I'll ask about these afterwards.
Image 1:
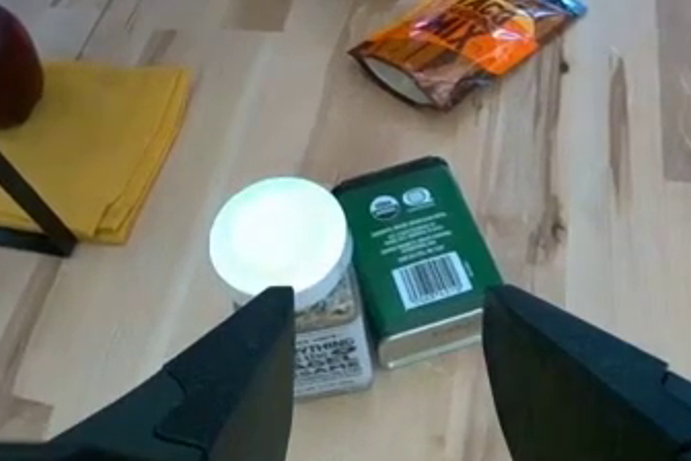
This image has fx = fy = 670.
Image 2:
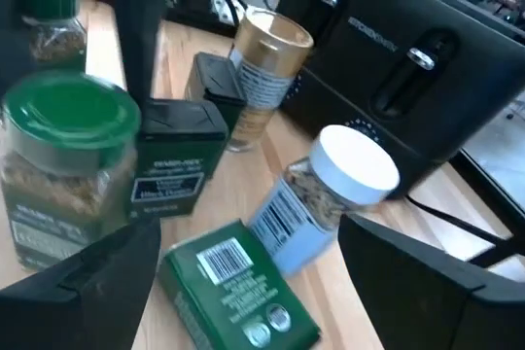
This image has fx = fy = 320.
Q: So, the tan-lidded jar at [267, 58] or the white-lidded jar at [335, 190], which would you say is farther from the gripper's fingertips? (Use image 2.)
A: the tan-lidded jar
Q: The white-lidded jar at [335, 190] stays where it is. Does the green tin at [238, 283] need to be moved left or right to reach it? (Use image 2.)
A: right
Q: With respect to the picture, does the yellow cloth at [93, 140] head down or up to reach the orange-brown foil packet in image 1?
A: up
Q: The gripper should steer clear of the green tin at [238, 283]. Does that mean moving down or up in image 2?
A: up
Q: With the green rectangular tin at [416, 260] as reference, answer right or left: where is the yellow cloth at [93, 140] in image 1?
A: left
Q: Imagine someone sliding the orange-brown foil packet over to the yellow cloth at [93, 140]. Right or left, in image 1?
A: left
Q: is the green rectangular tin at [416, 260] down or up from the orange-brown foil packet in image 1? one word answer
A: down
